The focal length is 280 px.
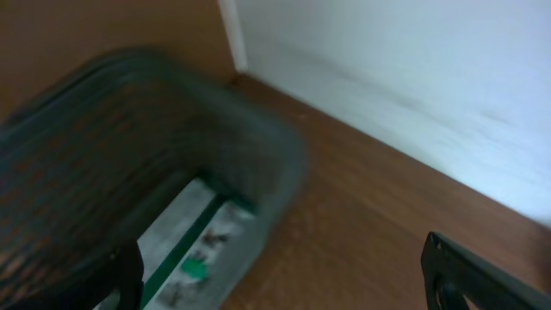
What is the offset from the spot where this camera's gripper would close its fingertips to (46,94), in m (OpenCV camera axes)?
(-0.263, -0.104, 0.221)

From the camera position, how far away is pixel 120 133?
15.96 inches

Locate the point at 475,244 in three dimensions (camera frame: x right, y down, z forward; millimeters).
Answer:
(355, 159, 493)

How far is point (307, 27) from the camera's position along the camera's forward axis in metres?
0.52

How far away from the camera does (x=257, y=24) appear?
59.7cm

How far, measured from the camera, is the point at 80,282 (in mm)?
67

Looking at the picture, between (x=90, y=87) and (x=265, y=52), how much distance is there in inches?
15.56

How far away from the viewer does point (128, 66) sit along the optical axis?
0.36m

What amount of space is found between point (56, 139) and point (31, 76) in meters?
0.11

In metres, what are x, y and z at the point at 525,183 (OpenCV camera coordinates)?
(0.424, 0.048, 0.470)

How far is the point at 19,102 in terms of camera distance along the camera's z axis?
372 mm

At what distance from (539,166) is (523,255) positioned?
0.537 ft

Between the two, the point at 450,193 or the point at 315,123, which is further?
the point at 315,123

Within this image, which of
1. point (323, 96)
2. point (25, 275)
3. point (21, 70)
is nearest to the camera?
point (21, 70)

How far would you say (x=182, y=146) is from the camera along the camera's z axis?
48.0 centimetres

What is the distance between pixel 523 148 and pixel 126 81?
59.2 centimetres

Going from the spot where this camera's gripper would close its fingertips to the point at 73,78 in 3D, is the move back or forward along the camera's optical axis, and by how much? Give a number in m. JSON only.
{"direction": "forward", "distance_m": 0.232}

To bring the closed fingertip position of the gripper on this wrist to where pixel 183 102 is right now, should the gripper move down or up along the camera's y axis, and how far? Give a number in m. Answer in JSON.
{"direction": "up", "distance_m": 0.107}

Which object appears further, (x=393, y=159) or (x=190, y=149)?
(x=393, y=159)

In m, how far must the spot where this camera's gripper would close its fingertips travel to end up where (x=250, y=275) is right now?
0.41

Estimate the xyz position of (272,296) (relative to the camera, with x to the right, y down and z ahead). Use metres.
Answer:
(-0.007, 0.230, 0.454)

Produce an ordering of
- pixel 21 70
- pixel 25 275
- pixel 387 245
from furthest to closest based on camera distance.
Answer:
pixel 387 245, pixel 25 275, pixel 21 70

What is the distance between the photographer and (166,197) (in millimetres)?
514

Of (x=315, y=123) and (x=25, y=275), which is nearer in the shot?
(x=25, y=275)

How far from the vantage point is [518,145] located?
0.43 meters

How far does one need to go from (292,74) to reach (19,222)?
1.765 ft

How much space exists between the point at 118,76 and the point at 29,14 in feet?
0.42
